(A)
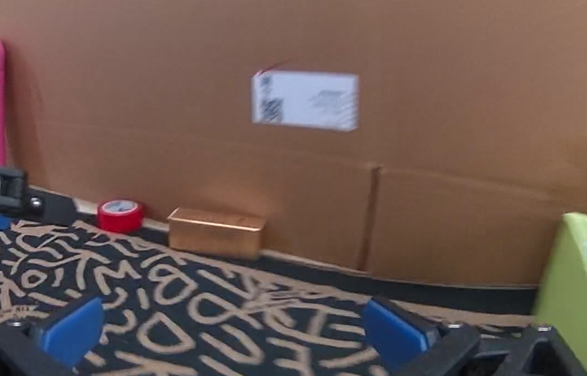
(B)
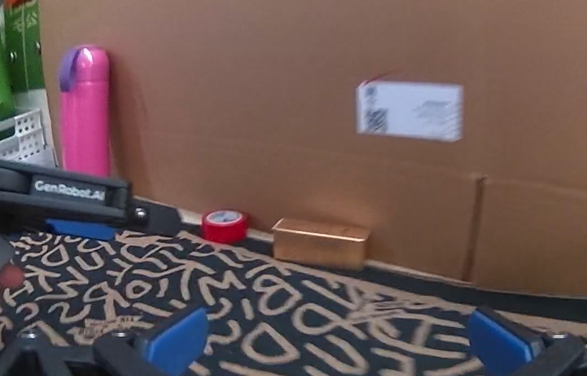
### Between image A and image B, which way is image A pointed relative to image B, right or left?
Right.

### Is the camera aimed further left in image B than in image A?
Yes.

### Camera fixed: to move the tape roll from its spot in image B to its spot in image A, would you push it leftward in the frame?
Yes.

